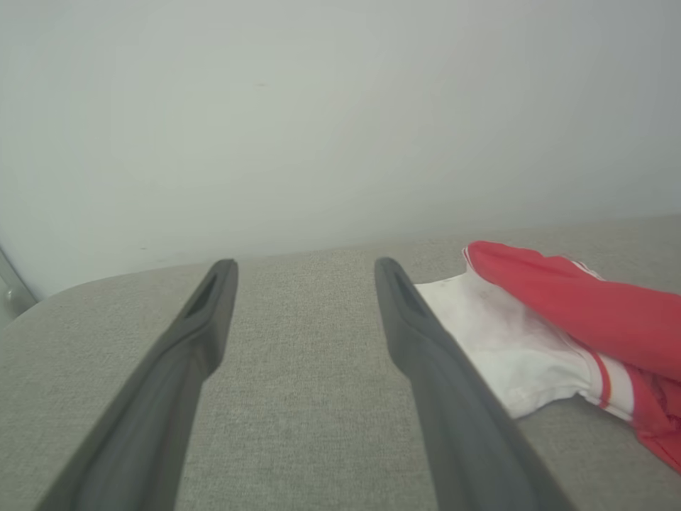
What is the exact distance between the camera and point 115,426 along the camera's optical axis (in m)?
0.058

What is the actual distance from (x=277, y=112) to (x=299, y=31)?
104 millimetres

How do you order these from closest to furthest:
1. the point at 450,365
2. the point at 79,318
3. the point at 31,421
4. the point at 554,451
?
1. the point at 450,365
2. the point at 554,451
3. the point at 31,421
4. the point at 79,318

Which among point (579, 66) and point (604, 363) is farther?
point (579, 66)

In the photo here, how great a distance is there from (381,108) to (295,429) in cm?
41.9

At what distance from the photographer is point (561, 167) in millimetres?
521

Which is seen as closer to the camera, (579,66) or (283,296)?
(283,296)

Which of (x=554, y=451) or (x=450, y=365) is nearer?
(x=450, y=365)

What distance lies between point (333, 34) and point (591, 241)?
37.2 cm

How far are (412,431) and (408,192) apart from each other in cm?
40.7

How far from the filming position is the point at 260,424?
19.7 cm

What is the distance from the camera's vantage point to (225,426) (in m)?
0.198

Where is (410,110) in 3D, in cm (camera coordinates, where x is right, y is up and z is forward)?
(9.5, 20.0, 47.8)

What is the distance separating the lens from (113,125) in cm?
47.8

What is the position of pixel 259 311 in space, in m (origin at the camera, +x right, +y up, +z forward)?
(-0.068, -0.047, 0.288)

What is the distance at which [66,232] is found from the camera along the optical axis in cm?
57.0

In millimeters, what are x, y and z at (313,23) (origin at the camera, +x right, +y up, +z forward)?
(-34, 292, 423)

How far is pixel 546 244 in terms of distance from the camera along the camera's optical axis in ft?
1.085

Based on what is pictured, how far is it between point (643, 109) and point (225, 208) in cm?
62.1

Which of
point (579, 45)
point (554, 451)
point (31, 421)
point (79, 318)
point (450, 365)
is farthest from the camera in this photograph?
point (579, 45)

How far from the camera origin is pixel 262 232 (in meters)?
0.572

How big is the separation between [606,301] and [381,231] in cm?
39.0

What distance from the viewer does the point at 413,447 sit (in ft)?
0.582
